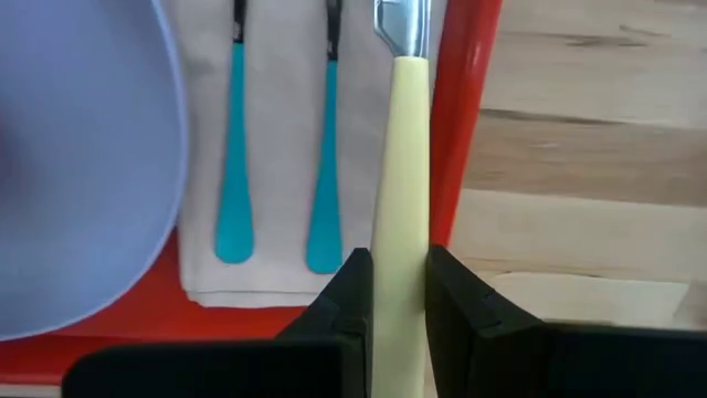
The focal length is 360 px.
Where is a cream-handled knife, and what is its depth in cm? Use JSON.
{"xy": [403, 166], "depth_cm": 9.6}
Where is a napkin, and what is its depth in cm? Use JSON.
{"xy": [282, 145], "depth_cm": 17.8}
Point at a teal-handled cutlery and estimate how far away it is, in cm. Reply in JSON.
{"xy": [233, 156], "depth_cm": 18.1}
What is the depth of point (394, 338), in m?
0.093
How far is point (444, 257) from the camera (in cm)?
9.4
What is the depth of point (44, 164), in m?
0.179
